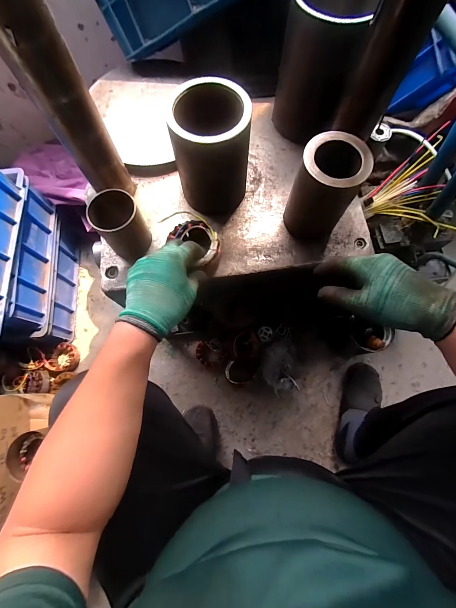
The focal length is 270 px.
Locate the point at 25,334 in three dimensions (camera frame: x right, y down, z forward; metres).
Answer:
(-0.559, 0.083, 0.744)

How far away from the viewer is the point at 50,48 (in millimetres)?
270

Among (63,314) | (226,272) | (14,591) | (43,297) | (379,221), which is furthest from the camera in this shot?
(63,314)

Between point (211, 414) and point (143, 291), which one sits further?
point (211, 414)

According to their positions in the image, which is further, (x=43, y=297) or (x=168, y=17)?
(x=43, y=297)

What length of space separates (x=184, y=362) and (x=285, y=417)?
339 mm

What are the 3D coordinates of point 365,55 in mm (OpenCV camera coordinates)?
(166, -299, 324)

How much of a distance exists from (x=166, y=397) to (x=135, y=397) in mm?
131

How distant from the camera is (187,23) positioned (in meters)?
0.484

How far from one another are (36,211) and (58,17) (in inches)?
18.71

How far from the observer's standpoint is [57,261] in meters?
0.811

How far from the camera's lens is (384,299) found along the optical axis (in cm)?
30.0

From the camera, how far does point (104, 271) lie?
0.448 metres

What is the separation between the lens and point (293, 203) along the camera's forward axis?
1.381ft

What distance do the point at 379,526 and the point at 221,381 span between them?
0.536 m

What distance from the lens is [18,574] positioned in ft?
0.747

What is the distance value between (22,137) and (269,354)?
1142 millimetres

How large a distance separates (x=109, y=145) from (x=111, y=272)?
0.617ft

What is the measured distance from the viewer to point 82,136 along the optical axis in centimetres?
35.7

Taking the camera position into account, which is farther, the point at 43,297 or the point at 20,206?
the point at 43,297

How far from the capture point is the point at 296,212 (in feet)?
1.395

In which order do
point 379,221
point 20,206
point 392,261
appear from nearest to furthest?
point 392,261, point 379,221, point 20,206

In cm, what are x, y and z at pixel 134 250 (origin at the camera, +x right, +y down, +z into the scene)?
(-15.6, -9.0, 45.4)
